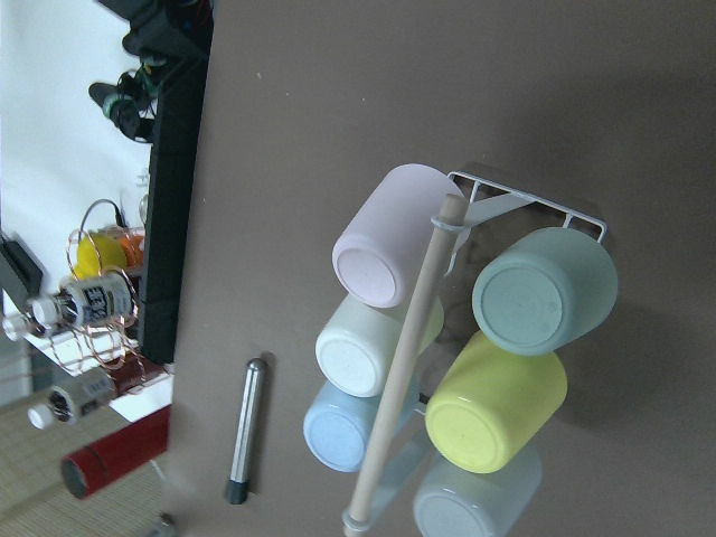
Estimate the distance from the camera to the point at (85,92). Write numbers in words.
thirty-four inches
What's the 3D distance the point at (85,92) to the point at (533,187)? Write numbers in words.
thirty-one inches
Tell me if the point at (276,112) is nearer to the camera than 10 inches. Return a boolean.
false
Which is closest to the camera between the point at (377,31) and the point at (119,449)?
the point at (377,31)
